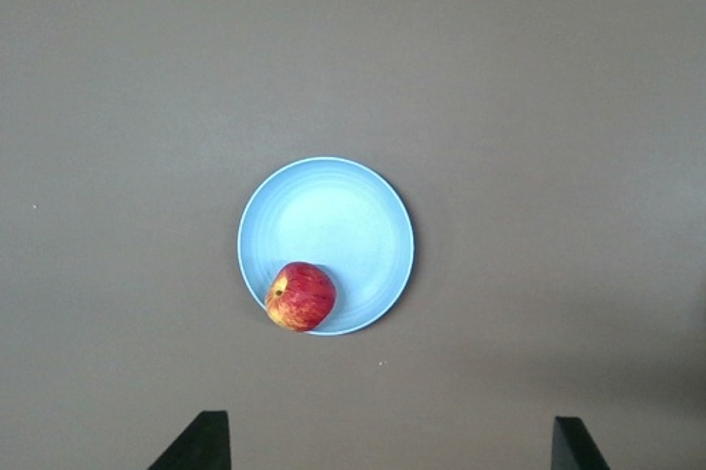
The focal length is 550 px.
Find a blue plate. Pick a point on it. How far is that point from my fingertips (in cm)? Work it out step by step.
Where the fingertips would meet: at (391, 448), depth ~ 16.4 cm
Blue plate: at (326, 213), depth ~ 62.7 cm
Ahead = object depth - fingertip depth = 62.7 - 16.4 = 46.3 cm
Right of the fingertips ~ -10.4 cm
Down from the fingertips ~ -9.4 cm
Distance = sqrt(ahead**2 + right**2 + down**2) = sqrt(46.3**2 + (-10.4)**2 + (-9.4)**2) = 48.4 cm
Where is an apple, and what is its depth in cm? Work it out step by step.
Pixel: (300, 297)
Edges: (286, 327), (316, 266)
Apparent size = sqrt((316 - 286)**2 + (327 - 266)**2) = 68 px
Actual size ~ 7.2 cm
Depth = focal length * actual size / apparent size = 550 * 7.2 / 68 = 58.2 cm
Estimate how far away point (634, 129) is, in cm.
61.4
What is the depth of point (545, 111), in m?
0.618
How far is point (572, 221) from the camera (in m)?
0.622
